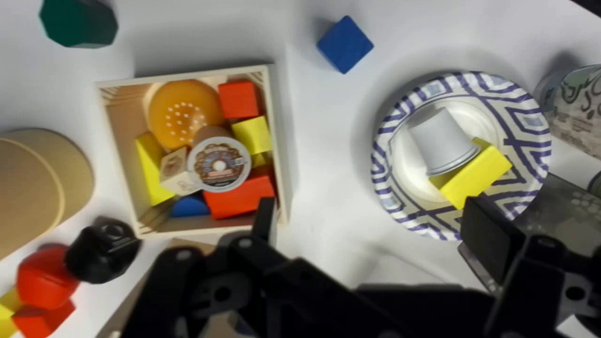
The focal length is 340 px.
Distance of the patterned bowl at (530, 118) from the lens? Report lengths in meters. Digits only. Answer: 0.286
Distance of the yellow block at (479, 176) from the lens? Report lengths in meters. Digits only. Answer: 0.302
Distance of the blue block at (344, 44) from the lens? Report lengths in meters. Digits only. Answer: 0.247
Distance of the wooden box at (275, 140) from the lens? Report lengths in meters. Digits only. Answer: 0.268
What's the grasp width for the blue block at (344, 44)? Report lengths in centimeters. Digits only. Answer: 3.1
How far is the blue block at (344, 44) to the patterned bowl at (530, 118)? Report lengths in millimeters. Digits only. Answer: 171
